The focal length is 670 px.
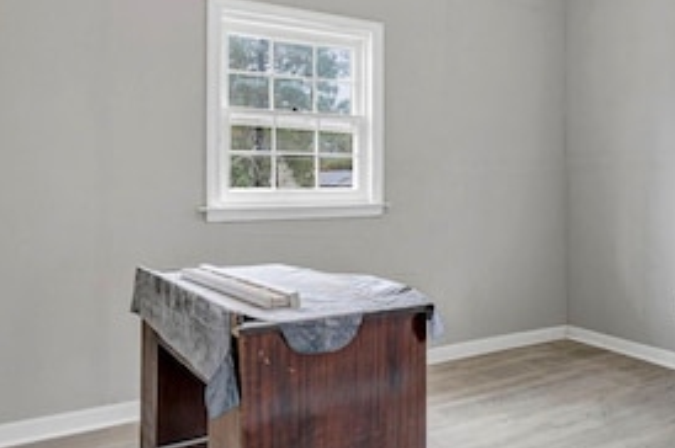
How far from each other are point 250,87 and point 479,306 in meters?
1.89

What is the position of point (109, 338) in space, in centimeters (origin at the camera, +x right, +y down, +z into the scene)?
(-95, 51, 340)

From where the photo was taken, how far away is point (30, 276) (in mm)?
3274

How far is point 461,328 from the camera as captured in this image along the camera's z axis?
418cm

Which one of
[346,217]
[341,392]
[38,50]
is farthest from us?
[346,217]

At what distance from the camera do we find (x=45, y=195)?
3.28m

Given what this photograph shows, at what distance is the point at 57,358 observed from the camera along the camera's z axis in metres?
3.33

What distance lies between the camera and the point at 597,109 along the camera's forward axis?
4.18 metres

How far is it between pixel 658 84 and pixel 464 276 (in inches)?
66.3

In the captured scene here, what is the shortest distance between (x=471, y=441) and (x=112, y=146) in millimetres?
2065

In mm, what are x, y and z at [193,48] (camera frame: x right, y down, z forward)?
(-637, -849, 3486)

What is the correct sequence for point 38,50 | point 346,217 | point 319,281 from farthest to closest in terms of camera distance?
point 346,217 → point 38,50 → point 319,281

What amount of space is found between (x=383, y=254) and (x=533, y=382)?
112 centimetres

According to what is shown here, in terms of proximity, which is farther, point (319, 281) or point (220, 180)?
point (220, 180)

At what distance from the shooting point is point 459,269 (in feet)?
13.7

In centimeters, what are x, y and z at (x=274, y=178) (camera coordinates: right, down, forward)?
(-28, -24, 374)

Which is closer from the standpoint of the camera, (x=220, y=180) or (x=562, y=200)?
(x=220, y=180)

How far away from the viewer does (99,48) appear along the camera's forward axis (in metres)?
3.33

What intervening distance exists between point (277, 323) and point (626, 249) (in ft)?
9.97

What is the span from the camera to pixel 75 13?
3.29 metres

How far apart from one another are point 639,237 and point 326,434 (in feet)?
9.44

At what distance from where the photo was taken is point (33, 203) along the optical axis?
326cm

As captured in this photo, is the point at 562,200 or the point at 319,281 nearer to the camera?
the point at 319,281
